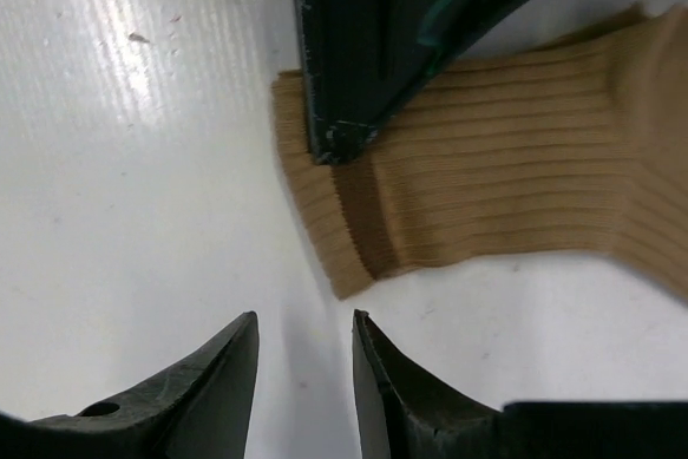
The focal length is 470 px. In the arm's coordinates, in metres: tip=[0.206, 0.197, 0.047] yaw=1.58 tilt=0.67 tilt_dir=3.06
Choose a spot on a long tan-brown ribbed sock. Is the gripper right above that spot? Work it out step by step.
Long tan-brown ribbed sock: at (552, 148)
Going straight down, the gripper lands at: (300, 292)
Error right in the picture ≈ 0.100 m
Error up in the picture ≈ 0.057 m
Picture right, in the arm's axes = (cos(yaw), sin(yaw)) = (cos(1.58), sin(1.58)) = (-0.009, 1.000)
Picture up, in the arm's axes = (-sin(yaw), cos(yaw)) = (-1.000, -0.009)
Move = error right × picture right + error up × picture up = 0.100 × (-0.009, 1.000) + 0.057 × (-1.000, -0.009) = (-0.058, 0.099) m
Goal = tip + move = (0.206, 0.197) + (-0.058, 0.099) = (0.148, 0.296) m
Distance to move = √((-0.058)² + 0.099²) = 0.115 m
Lined up (within 0.02 m)? 0.115 ≥ 0.02, so no
